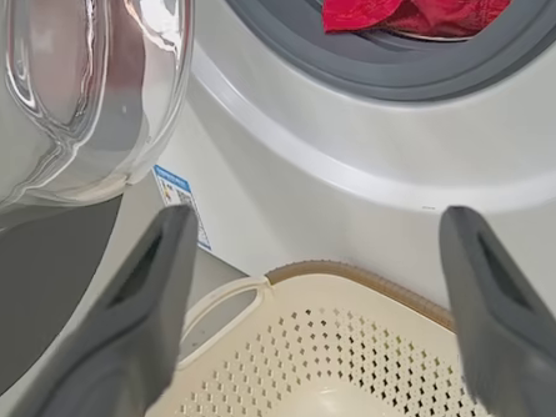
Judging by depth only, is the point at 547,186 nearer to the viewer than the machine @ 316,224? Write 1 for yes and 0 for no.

1

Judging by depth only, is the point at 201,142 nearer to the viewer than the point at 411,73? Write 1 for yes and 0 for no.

0

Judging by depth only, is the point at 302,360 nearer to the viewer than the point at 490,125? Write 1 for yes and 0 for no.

0

